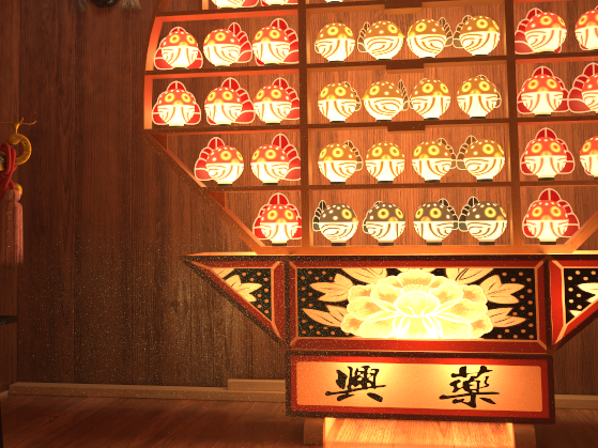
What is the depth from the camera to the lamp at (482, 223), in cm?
331.0
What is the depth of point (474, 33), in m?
3.295
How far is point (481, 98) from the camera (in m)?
3.280
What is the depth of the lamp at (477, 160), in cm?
332.6
